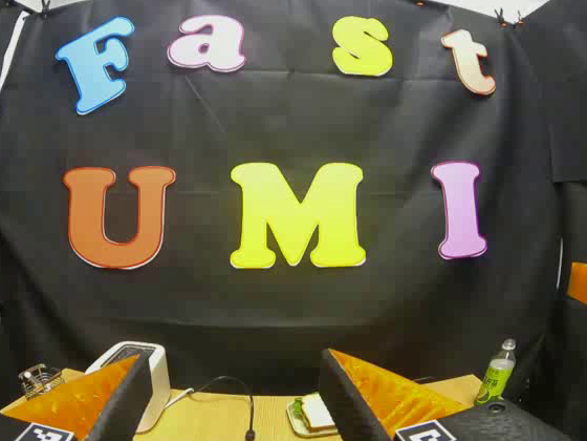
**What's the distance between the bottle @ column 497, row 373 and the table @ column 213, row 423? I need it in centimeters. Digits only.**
58.7

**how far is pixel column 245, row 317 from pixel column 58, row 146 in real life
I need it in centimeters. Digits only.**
70.8

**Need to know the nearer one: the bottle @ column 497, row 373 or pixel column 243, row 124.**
bottle @ column 497, row 373

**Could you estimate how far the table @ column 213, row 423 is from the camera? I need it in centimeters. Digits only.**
55.5

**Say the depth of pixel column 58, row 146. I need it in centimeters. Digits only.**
70.5

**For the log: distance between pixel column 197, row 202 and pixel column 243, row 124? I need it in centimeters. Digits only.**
24.9

